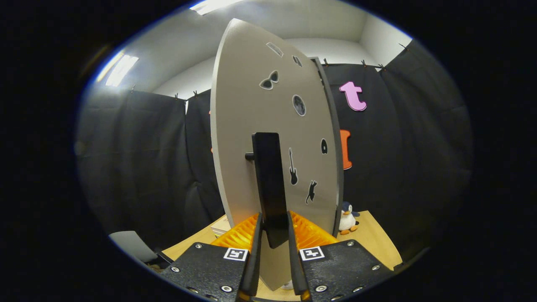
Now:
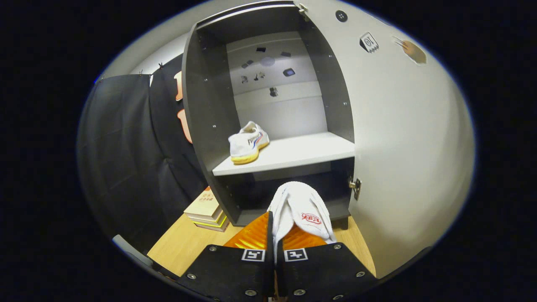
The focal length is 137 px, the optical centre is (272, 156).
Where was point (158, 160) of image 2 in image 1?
[188, 182]
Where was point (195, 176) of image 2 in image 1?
[218, 200]
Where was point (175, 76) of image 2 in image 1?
[209, 112]
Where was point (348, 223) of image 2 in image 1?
hidden
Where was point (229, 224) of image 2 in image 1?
hidden
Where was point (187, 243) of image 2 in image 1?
hidden
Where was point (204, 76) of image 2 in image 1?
hidden
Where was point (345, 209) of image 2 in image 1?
hidden
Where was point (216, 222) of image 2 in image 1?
hidden
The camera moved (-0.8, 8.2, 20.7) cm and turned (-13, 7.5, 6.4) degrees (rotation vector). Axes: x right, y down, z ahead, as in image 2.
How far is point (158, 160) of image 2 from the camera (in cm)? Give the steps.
Match in image 1: (188, 182)
Lens distortion: too large to triangulate
Estimated depth: about 73.0 cm
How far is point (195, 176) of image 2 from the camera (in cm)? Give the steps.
Match in image 1: (218, 200)
Lens distortion: too large to triangulate
Estimated depth: about 81.4 cm
